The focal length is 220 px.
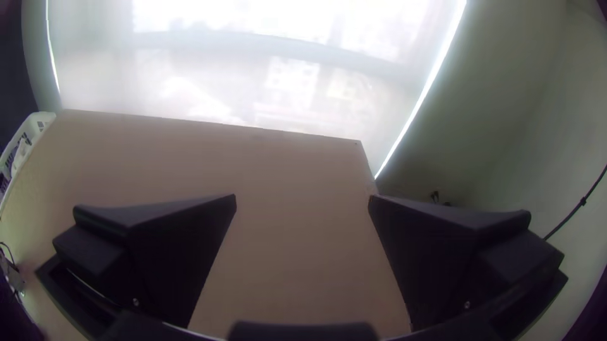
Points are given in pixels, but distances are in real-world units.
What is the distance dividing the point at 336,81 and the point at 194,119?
59.4 centimetres

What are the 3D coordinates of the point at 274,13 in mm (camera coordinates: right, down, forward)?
(-94, -412, 587)

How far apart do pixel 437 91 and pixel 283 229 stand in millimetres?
784

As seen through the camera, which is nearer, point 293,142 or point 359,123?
point 293,142

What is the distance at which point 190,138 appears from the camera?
525mm

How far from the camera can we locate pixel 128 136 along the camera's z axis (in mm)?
472

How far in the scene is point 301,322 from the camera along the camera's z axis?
27.1cm

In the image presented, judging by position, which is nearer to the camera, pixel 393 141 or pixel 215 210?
pixel 215 210

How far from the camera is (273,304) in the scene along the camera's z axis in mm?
289

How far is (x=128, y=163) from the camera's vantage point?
412mm

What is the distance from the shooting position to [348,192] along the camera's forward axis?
50.3 centimetres

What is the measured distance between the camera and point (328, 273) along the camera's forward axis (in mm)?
349

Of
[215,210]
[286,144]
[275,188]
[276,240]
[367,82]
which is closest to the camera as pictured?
[215,210]

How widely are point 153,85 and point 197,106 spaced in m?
0.22

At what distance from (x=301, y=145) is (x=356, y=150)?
0.17m

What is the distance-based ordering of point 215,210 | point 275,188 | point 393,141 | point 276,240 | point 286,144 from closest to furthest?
point 215,210 < point 276,240 < point 275,188 < point 286,144 < point 393,141

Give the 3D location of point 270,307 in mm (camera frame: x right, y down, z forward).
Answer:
(-56, 270, 283)

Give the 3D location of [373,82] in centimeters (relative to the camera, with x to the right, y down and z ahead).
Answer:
(25.5, -23.0, 74.9)

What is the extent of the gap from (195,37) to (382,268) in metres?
0.85

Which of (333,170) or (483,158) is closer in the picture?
(333,170)

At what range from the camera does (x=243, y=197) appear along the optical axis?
1.433ft

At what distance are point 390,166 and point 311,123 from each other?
490mm

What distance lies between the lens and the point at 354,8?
575 millimetres
